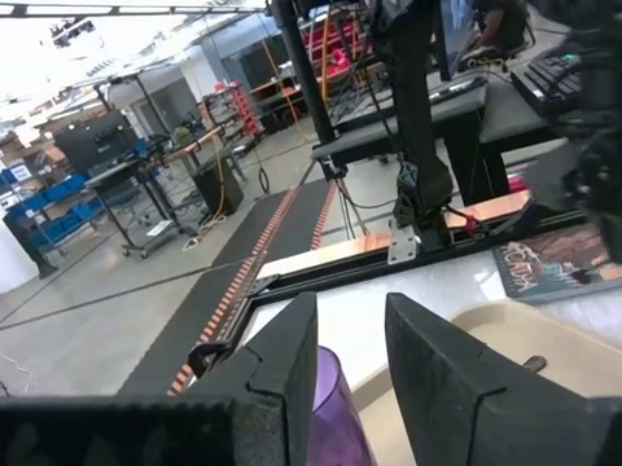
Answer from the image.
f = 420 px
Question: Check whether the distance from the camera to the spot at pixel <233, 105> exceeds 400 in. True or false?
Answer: false

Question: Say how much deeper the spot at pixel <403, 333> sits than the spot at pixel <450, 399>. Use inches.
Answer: 0.8 in

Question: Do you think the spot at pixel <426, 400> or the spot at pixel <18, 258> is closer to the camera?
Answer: the spot at pixel <426, 400>

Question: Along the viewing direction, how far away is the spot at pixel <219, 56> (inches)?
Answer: 207.4 in

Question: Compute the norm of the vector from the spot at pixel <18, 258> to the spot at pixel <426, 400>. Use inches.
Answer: 235.9 in

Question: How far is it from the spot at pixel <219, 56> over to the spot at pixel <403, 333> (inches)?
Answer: 226.8 in

